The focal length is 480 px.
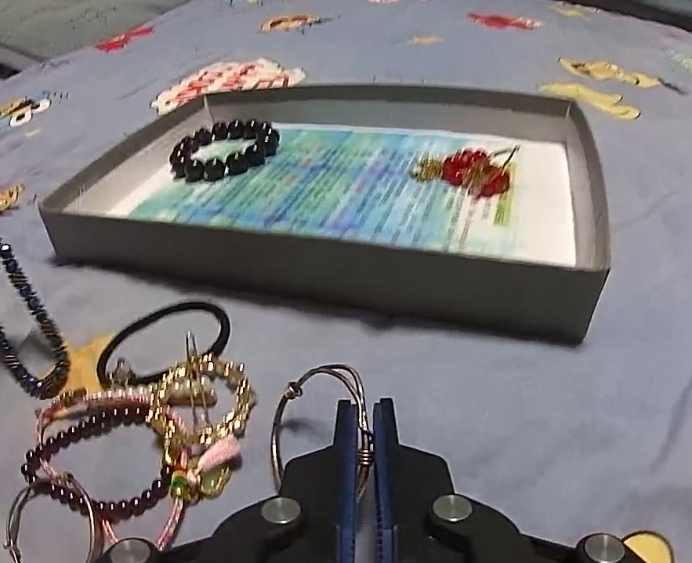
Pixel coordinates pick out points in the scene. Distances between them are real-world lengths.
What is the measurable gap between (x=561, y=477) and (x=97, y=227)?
0.23 m

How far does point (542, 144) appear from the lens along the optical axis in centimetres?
30.3

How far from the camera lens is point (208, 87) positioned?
0.47 meters

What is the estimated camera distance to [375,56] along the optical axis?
1.697ft

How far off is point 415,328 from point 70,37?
0.87 metres

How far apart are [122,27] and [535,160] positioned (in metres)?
0.85

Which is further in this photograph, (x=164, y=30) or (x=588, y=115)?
(x=164, y=30)

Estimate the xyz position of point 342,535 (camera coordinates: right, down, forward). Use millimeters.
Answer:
(-1, 43, 75)

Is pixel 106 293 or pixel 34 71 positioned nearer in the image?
pixel 106 293

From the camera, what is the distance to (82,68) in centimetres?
60.4

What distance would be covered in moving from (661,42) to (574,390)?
0.81 m

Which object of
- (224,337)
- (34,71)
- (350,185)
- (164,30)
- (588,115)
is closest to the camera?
(224,337)

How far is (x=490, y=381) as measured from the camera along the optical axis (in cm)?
16.0

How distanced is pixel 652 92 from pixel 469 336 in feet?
1.42

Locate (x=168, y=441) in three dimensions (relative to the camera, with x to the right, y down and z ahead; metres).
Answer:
(-0.061, 0.054, 0.152)

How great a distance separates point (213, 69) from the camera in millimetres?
522

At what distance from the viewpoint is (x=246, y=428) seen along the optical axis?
15.8 cm

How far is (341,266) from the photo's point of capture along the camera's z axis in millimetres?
187

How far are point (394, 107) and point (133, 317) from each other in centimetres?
23.1

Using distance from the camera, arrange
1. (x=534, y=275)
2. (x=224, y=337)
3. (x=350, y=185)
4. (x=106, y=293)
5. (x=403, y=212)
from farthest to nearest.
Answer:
(x=350, y=185), (x=403, y=212), (x=106, y=293), (x=224, y=337), (x=534, y=275)

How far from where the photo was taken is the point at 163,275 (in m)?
0.23

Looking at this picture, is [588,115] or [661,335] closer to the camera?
[661,335]

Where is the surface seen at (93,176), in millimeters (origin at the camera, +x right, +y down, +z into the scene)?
(-168, -71, 286)
